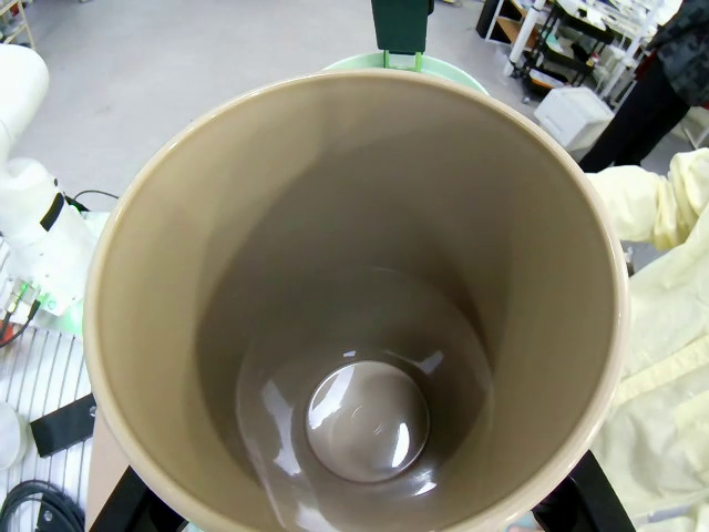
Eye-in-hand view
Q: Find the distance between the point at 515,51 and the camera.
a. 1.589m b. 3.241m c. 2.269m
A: c
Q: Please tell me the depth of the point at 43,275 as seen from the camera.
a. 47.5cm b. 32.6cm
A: a
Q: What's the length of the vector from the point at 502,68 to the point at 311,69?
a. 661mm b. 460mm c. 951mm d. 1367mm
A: d
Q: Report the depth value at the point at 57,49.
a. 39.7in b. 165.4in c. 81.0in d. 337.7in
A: c
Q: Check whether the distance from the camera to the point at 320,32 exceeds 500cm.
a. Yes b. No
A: b
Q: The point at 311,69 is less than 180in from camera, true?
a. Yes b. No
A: a
